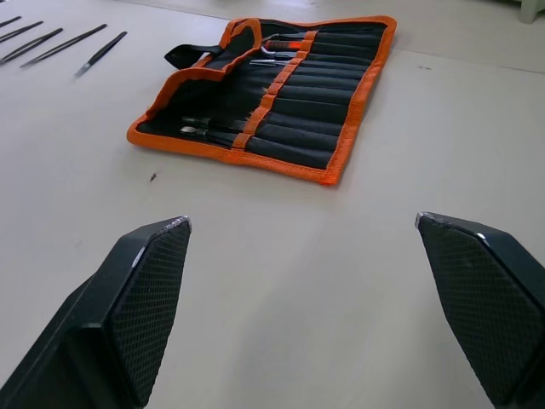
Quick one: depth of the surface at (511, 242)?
About 71 mm from the camera.
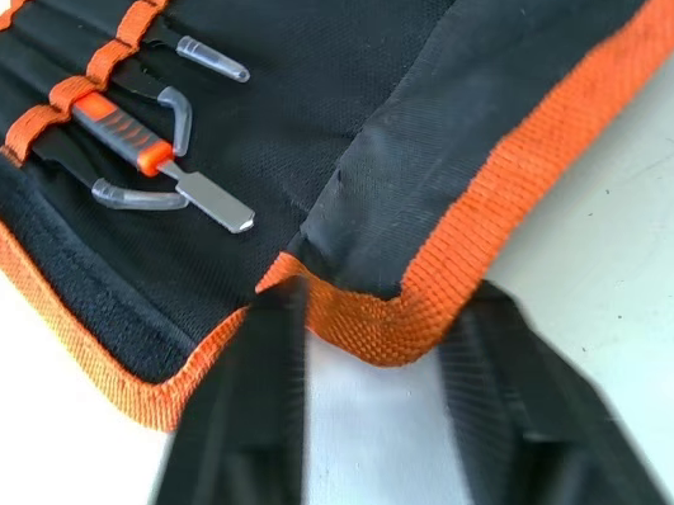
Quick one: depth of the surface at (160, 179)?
About 134 mm from the camera.
